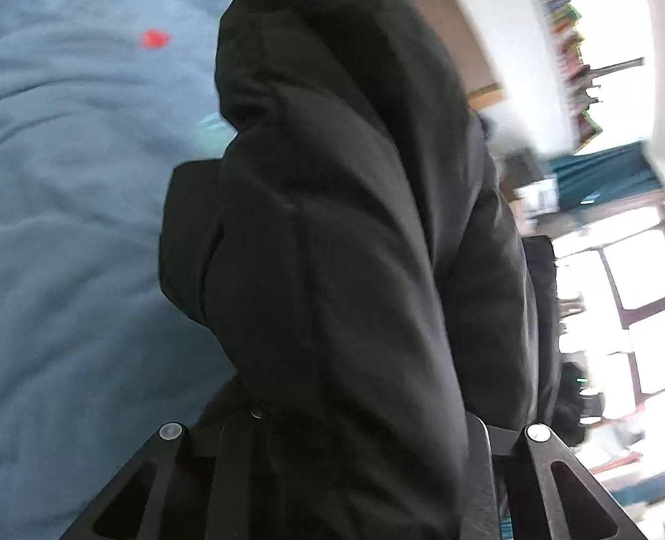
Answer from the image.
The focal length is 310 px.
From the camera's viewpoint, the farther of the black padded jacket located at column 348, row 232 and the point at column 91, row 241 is the point at column 91, row 241.
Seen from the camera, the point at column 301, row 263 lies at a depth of 0.064 m.
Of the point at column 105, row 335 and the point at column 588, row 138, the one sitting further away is the point at column 588, row 138.
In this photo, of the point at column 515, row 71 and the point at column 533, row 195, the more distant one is the point at column 533, row 195.
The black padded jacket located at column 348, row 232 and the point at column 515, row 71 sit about 1.825 m from each other.
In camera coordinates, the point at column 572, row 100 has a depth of 1.243 m.
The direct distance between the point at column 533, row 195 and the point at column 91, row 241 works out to 2.120 m.
